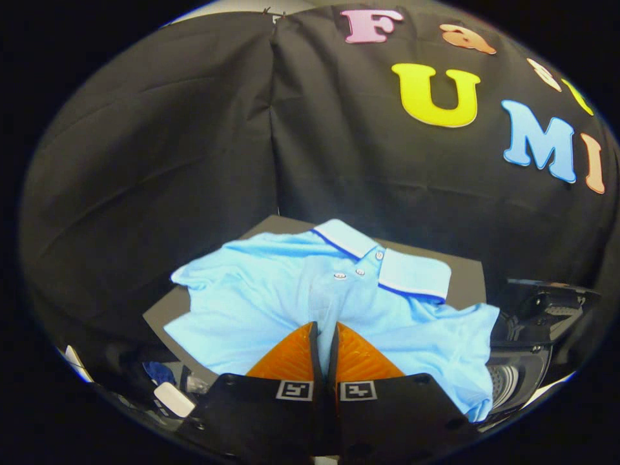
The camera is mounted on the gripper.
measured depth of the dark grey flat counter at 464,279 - 223 millimetres.
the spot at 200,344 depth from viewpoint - 160 millimetres.
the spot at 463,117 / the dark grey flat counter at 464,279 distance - 690 millimetres.
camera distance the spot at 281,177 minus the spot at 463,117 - 355 millimetres.
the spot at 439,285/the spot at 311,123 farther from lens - The spot at 311,123.
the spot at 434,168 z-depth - 638 millimetres.
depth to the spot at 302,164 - 796 millimetres.
